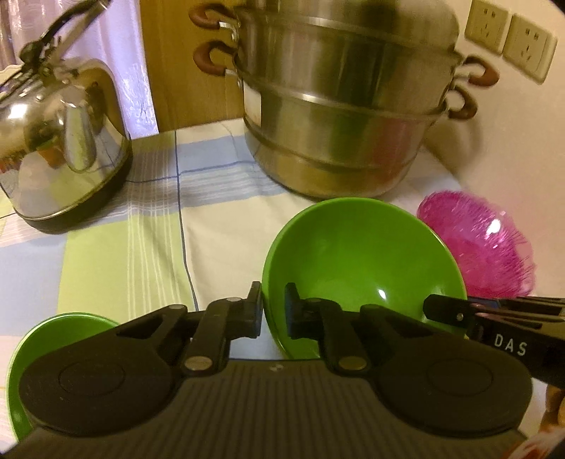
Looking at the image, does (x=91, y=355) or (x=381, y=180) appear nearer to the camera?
(x=91, y=355)

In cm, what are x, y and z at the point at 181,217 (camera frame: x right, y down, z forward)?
(-11.7, -0.7, 31.3)

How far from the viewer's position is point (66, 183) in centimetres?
24.2

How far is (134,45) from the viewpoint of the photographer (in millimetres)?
865

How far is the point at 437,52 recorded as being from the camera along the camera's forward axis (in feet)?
0.589

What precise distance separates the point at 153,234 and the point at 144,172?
0.125 metres

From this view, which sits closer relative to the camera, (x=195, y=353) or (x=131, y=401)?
(x=131, y=401)

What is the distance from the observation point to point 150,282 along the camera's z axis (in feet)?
0.834

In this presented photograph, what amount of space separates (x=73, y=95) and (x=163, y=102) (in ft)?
0.857

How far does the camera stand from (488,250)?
27.6 centimetres

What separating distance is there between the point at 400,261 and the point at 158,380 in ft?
0.663

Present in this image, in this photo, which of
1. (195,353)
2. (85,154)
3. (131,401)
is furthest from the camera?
(85,154)

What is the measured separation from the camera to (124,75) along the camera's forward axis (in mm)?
957

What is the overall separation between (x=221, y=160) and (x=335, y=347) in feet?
1.167

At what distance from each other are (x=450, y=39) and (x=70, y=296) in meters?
0.514

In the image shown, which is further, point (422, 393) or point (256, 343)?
point (256, 343)

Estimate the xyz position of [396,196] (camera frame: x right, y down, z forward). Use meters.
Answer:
(0.178, -0.038, 0.359)

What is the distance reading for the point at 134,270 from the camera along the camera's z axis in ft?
0.856

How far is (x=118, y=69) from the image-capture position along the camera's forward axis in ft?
3.020

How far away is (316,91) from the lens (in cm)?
22.2

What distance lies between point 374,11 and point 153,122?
0.401m

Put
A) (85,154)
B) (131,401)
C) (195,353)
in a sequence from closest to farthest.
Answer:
(131,401) → (195,353) → (85,154)

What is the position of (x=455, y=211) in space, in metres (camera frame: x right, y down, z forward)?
(0.245, -0.016, 0.299)
